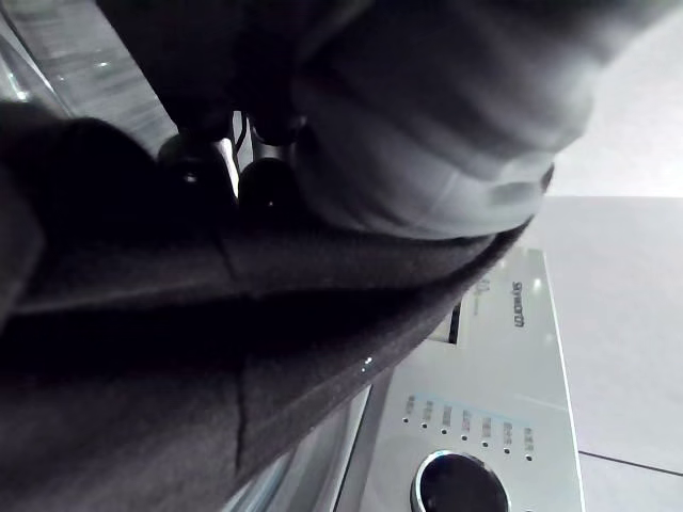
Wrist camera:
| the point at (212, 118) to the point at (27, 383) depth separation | 5.2 cm. |
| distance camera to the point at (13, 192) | 3.6 cm. |
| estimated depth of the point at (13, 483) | 3.4 cm. |
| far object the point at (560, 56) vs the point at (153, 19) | The point at (153, 19). |
